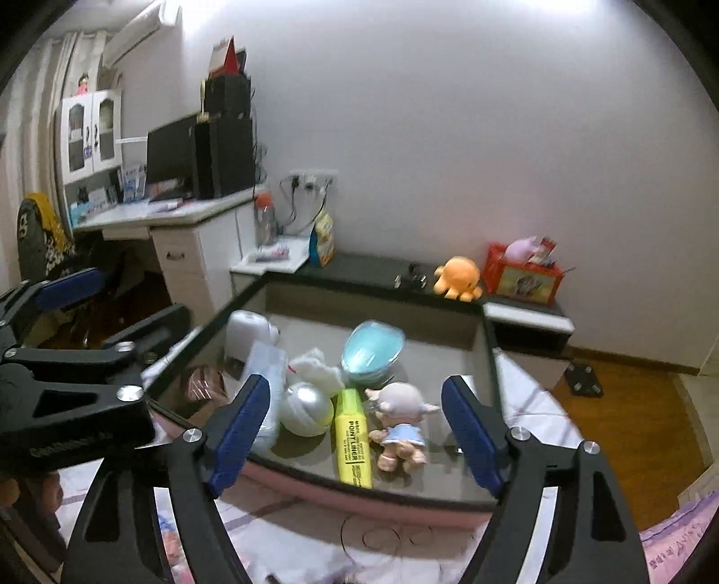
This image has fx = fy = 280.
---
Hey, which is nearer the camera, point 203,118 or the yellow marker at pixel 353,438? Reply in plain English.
That would be the yellow marker at pixel 353,438.
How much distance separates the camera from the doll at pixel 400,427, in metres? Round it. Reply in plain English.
Maybe 0.19 m.
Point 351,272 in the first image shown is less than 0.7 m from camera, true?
no
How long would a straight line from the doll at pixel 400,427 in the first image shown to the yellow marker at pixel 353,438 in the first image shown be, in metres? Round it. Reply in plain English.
Close to 0.04 m.
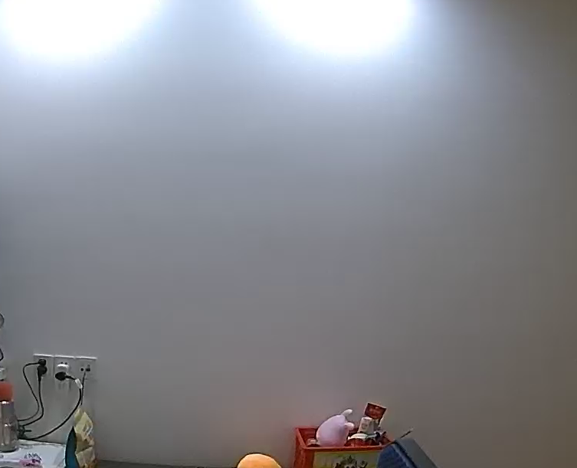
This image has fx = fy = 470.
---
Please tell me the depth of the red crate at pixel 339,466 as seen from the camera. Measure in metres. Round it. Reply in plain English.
Roughly 1.39 m from the viewpoint.
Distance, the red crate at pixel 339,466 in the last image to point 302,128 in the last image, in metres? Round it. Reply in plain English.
Approximately 1.17 m.
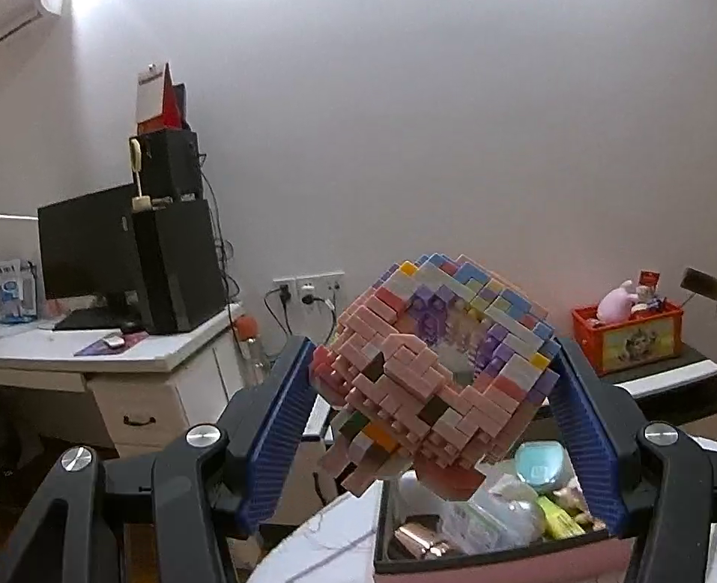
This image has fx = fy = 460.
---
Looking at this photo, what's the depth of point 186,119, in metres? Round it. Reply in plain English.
That's 1.33 m.
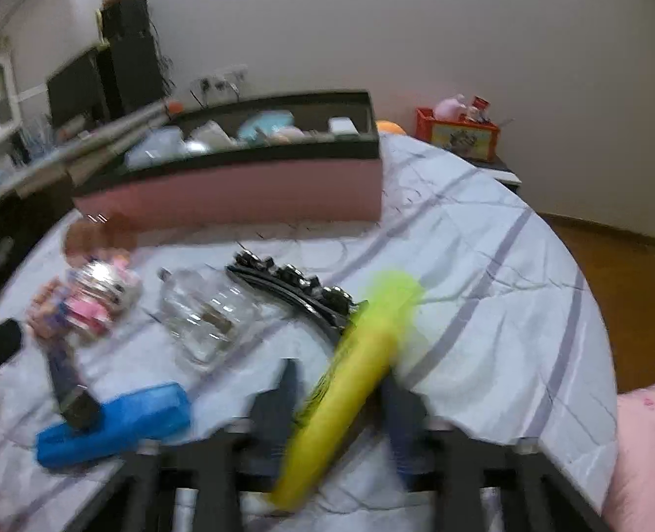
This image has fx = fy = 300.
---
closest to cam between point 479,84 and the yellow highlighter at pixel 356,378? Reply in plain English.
The yellow highlighter at pixel 356,378 is nearer the lens.
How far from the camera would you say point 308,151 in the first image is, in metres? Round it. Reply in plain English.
I'd say 1.12 m.
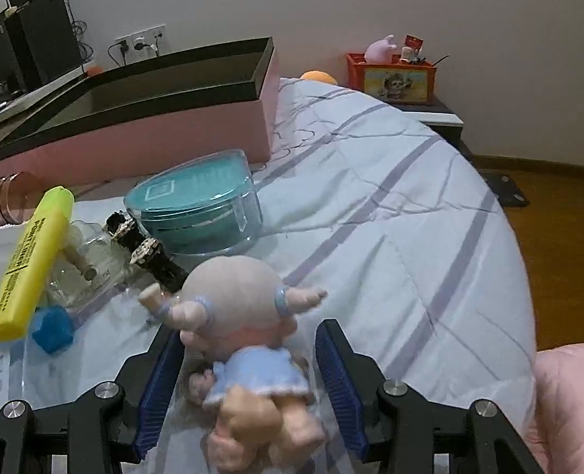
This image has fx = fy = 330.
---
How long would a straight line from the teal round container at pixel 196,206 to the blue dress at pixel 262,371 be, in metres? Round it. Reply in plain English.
Just about 0.08 m.
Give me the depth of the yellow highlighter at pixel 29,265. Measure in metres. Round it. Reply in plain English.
About 0.10 m.
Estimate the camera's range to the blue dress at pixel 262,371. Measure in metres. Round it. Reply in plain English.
That's 0.08 m.
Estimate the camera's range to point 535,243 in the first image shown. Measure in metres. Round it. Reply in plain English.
Approximately 0.97 m.
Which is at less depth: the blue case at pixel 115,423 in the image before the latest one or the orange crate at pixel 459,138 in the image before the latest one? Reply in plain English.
It looks like the blue case is nearer.
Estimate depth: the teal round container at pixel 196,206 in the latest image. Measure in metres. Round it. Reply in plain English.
That's 0.14 m.
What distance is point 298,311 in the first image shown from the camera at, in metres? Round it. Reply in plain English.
The depth is 0.35 m.
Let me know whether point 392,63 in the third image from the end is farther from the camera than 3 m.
no
